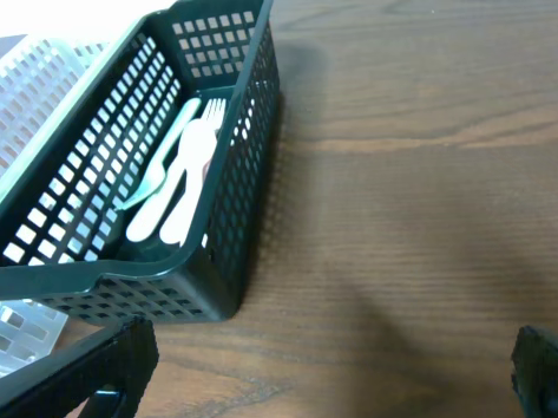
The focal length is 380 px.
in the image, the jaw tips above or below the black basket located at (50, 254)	below
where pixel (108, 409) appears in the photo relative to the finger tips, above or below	below
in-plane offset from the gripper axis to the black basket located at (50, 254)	left: 6.8 inches / down: 1.9 inches
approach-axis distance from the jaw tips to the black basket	5.0 inches
